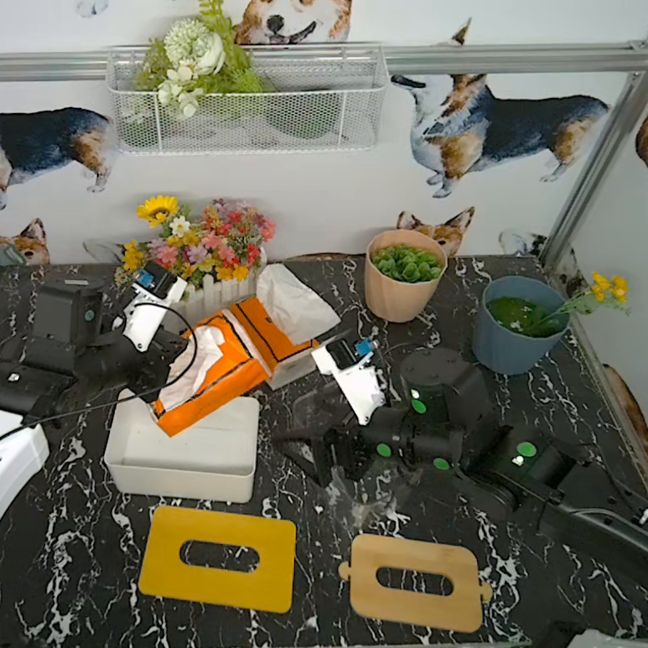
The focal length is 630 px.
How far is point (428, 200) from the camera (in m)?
1.174
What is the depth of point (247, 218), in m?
1.068
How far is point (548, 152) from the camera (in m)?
1.106
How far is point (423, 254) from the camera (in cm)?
106.5
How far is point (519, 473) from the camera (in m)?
0.533
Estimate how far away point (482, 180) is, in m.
1.145
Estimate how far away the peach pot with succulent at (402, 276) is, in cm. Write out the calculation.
Actual size ≈ 12.9 cm
Edge pixels: (362, 276), (441, 276)
Apparent size = 441 − 362 = 79 px
Distance from the camera = focal length × actual size / apparent size = 630 × 12.9 / 79 = 102.9 cm
